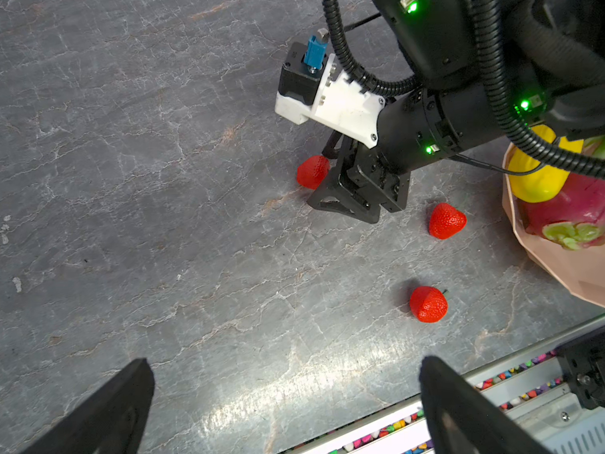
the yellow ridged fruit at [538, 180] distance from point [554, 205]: 0.06 meters
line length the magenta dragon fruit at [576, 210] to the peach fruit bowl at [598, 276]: 0.11 meters
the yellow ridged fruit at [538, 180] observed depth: 0.31 meters
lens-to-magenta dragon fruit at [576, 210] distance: 0.33 meters
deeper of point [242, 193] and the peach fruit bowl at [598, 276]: the peach fruit bowl at [598, 276]
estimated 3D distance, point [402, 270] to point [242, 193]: 0.22 meters
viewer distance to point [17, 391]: 0.24 meters
